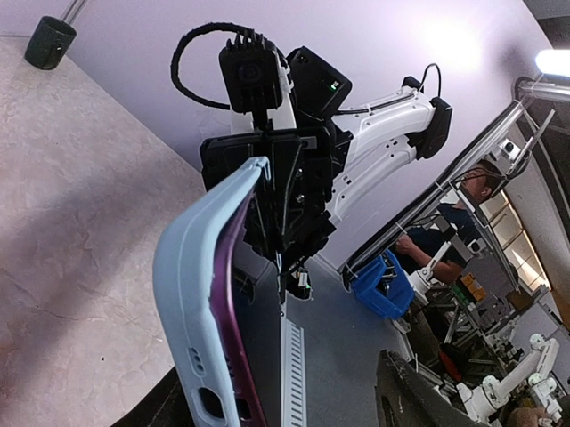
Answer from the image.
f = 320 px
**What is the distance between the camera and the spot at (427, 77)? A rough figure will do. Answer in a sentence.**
From the lens, the spot at (427, 77) is about 64 cm away.

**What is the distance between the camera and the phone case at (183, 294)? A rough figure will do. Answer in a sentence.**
From the lens, the phone case at (183, 294) is about 5 cm away.

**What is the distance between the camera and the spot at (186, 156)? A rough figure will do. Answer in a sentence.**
From the lens, the spot at (186, 156) is about 73 cm away.

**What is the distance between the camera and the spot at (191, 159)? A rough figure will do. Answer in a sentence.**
From the lens, the spot at (191, 159) is about 73 cm away.

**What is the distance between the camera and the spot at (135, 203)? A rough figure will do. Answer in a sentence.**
From the lens, the spot at (135, 203) is about 42 cm away.

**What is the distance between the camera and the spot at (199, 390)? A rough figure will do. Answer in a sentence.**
From the lens, the spot at (199, 390) is about 6 cm away.

